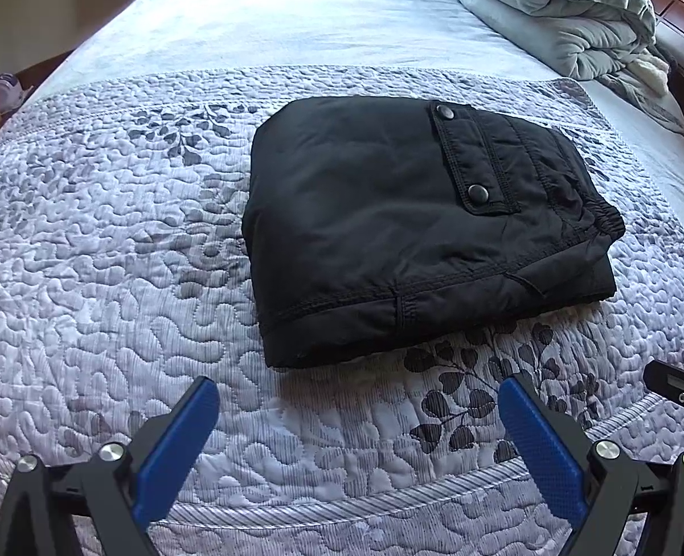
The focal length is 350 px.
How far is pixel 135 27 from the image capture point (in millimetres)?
630

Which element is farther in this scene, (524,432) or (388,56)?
(388,56)

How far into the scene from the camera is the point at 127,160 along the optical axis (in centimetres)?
35.3

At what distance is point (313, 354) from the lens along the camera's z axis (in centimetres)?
20.5

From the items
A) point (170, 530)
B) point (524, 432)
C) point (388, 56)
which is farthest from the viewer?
point (388, 56)

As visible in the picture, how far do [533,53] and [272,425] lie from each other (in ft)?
3.426

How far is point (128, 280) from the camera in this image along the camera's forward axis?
0.862 feet

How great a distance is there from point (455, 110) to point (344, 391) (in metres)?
0.259

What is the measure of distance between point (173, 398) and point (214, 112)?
1.227 ft

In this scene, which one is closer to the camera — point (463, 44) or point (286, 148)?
point (286, 148)

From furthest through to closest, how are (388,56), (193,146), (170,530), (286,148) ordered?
(388,56), (193,146), (286,148), (170,530)

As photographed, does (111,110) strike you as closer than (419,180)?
No

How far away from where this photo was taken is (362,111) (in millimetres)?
277

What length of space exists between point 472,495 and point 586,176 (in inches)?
12.13

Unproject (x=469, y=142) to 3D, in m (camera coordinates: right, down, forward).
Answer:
(0.109, -0.117, 0.274)

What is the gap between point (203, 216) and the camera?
31.0cm

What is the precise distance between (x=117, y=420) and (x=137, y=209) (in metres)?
0.207

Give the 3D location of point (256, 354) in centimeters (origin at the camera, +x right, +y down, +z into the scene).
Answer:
(-6.2, 5.5, 24.4)

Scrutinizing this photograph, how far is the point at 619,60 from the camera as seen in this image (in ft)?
2.169

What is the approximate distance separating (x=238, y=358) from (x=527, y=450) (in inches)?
7.90

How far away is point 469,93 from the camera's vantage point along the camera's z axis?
0.533 m

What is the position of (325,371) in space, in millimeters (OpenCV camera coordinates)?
(-12, 67, 246)

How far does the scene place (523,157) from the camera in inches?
10.85
